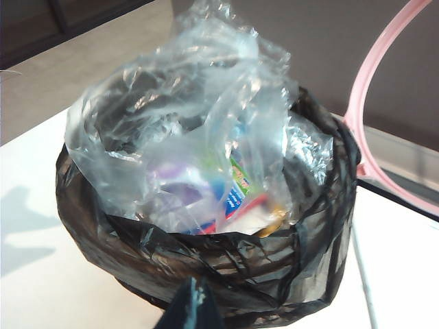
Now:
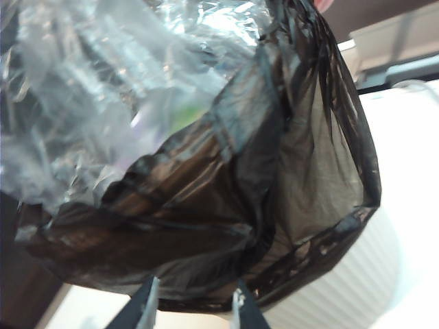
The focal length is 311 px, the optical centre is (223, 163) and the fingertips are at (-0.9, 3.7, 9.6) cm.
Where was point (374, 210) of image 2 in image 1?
[326, 304]
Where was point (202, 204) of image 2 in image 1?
[266, 287]
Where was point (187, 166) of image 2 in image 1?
[272, 264]
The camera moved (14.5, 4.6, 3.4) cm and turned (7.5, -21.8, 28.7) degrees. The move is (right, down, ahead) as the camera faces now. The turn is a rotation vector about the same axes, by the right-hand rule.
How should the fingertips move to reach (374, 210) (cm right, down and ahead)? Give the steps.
Same point in image 1: (326, 304)
Lens distortion: small
With the camera's turn undone = (326, 304) rotated by (-7.5, 21.8, -28.7) degrees = (594, 277)
Parallax in x = 594 − 374 = 220 px
Pixels from centre = 594 − 223 = 371 px
Depth = (focal length × move right − pixels from centre × move ahead) ÷ parallax = (311 × 14.5 − 371 × 3.4) ÷ 220 = (4509.5 − 1261.4) ÷ 220 = 3248.1 ÷ 220 = 14.8 cm
Right of the camera = (x − centre x) × depth ÷ focal length = (374 − 223) × 14.8 ÷ 311 = 7.2 cm
Down from the camera = (y − centre y) × depth ÷ focal length = (210 − 163) × 14.8 ÷ 311 = 2.2 cm
Offset = (right, down, depth) − fingertips = (7.2, 2.2, 14.8) − (-0.9, 3.7, 9.6) = (8.1, -1.5, 5.2) cm
Between the fingers? no
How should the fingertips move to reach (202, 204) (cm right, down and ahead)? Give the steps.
Same point in image 1: (266, 287)
Lens distortion: small
With the camera's turn undone = (266, 287) rotated by (-7.5, 21.8, -28.7) degrees = (488, 284)
Parallax in x = 488 − 202 = 286 px
Pixels from centre = 488 − 223 = 265 px
Depth = (focal length × move right − pixels from centre × move ahead) ÷ parallax = (311 × 14.5 − 265 × 3.4) ÷ 286 = (4509.5 − 901) ÷ 286 = 3608.5 ÷ 286 = 12.6 cm
Right of the camera = (x − centre x) × depth ÷ focal length = (202 − 223) × 12.6 ÷ 311 = -0.9 cm
Down from the camera = (y − centre y) × depth ÷ focal length = (204 − 163) × 12.6 ÷ 311 = 1.7 cm
Offset = (right, down, depth) − fingertips = (-0.9, 1.7, 12.6) − (-0.9, 3.7, 9.6) = (0.0, -2.0, 3.0) cm
Between the fingers? no
